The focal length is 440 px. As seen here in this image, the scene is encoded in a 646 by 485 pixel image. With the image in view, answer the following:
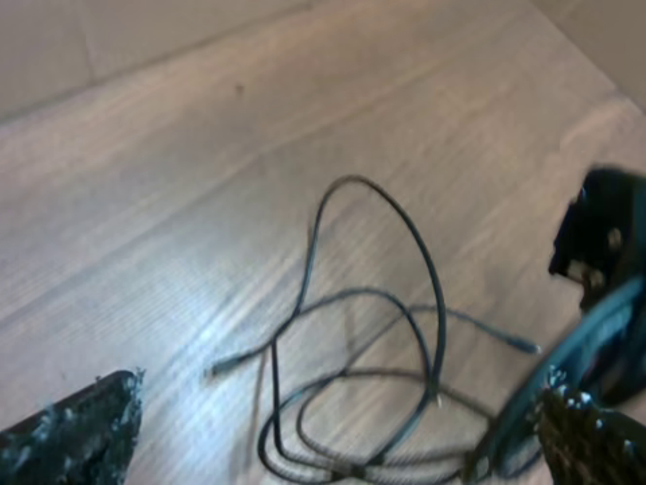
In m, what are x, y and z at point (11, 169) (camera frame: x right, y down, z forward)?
(-0.275, -0.065, 0.397)

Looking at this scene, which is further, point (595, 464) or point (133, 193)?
point (133, 193)

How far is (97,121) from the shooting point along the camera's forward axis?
0.439 metres

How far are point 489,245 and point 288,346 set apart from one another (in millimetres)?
277

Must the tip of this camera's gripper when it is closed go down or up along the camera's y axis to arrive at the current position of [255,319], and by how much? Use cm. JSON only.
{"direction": "down", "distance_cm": 3.7}

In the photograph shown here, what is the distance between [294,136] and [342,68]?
0.139 metres

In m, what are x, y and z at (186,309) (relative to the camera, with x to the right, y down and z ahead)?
(-0.120, 0.059, 0.392)

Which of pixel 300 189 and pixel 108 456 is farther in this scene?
pixel 300 189

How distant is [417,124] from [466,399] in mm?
342

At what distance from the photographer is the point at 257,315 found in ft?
1.338

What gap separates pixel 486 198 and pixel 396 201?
133mm

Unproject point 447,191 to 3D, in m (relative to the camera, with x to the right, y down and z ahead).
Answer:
(0.155, -0.063, 0.537)

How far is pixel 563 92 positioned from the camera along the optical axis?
701mm

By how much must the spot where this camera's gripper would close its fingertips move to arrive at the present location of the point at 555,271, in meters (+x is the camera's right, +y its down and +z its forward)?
(0.124, -0.018, 0.139)

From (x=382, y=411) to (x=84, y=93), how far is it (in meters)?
0.427

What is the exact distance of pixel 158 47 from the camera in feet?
1.566

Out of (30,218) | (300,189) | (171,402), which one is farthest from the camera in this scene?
(300,189)

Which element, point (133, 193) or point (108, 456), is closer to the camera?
point (108, 456)

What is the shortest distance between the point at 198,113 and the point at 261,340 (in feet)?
0.827

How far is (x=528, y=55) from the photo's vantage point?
710 millimetres

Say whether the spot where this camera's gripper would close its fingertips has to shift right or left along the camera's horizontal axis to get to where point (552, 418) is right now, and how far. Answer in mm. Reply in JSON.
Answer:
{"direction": "right", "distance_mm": 44}

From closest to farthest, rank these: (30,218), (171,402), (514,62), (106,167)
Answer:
(171,402)
(30,218)
(106,167)
(514,62)

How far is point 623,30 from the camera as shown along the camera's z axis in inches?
28.06

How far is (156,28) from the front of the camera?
1.492ft

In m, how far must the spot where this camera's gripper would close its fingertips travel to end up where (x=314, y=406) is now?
0.315

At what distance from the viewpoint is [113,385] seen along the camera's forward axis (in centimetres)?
8.8

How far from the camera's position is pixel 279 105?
1.686 ft
